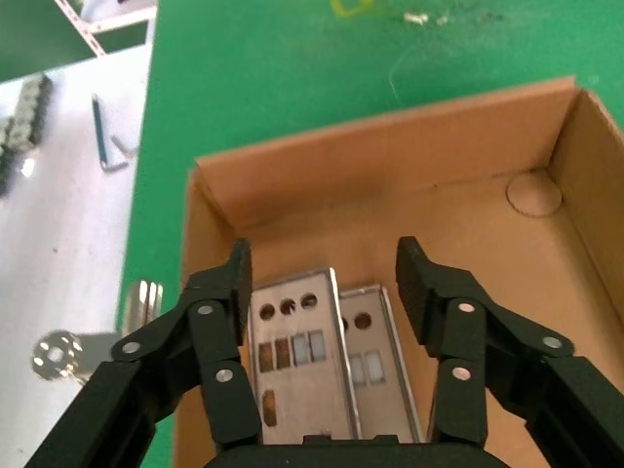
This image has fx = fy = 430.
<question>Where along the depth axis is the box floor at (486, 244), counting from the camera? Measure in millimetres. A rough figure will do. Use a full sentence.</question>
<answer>The box floor at (486, 244) appears at a camera distance of 208 millimetres.</answer>
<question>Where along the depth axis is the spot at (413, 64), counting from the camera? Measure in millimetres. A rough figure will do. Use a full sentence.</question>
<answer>The spot at (413, 64) appears at a camera distance of 274 millimetres.</answer>
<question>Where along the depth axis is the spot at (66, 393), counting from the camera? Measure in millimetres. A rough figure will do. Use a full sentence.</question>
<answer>The spot at (66, 393) appears at a camera distance of 334 millimetres.</answer>
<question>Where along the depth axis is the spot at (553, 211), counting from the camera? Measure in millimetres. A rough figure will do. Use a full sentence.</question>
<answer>The spot at (553, 211) appears at a camera distance of 210 millimetres.</answer>
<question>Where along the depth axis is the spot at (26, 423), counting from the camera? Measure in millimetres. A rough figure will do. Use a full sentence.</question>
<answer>The spot at (26, 423) appears at a camera distance of 330 millimetres.</answer>
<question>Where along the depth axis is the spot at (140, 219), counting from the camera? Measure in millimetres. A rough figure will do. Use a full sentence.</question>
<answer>The spot at (140, 219) appears at a camera distance of 257 millimetres.</answer>
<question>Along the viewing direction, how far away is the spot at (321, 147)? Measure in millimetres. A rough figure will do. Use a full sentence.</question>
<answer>The spot at (321, 147) appears at a camera distance of 197 millimetres.</answer>
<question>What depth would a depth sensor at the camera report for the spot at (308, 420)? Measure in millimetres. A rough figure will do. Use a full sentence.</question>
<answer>In this image, the depth of the spot at (308, 420) is roughly 177 millimetres.</answer>
